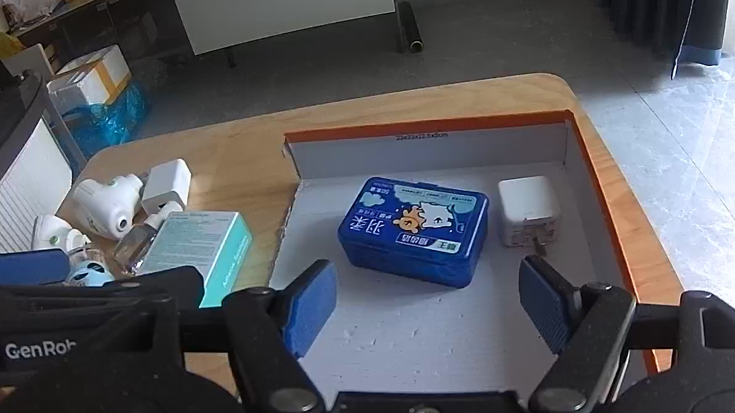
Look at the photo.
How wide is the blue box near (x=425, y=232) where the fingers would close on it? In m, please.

I'd say 0.061 metres.

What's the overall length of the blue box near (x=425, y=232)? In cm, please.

It comes to about 8.8 centimetres.

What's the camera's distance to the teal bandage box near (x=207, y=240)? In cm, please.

It's roughly 28.9 centimetres from the lens.

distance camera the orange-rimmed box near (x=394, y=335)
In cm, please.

The orange-rimmed box near (x=394, y=335) sits about 25.4 centimetres away.

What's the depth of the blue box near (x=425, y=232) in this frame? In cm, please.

Approximately 27.2 centimetres.

